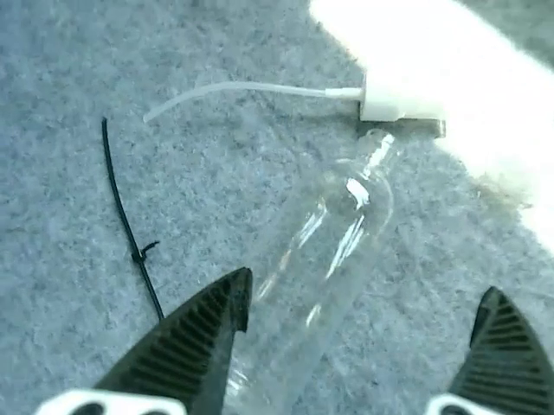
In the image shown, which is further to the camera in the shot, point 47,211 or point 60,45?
point 60,45

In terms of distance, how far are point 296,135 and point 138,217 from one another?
84 mm

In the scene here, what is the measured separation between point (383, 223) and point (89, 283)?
0.13m

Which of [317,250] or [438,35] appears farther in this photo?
[438,35]

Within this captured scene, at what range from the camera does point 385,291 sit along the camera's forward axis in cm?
16.0

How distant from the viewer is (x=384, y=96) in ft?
0.55

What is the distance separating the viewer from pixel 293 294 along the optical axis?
16.5 centimetres

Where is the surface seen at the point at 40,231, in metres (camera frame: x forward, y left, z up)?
(0.188, 0.118, -0.011)

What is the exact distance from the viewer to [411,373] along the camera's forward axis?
0.15 m

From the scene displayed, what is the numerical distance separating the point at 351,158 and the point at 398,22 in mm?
77

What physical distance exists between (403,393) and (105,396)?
0.12m

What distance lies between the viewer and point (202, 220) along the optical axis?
0.18 meters

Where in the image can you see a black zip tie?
[129, 234]

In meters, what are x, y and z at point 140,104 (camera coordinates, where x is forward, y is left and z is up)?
(0.202, 0.075, 0.054)

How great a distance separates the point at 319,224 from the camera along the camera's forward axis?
17.2cm

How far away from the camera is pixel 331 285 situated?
0.536 ft

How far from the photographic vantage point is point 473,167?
0.17 metres

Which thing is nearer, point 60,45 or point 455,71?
point 455,71
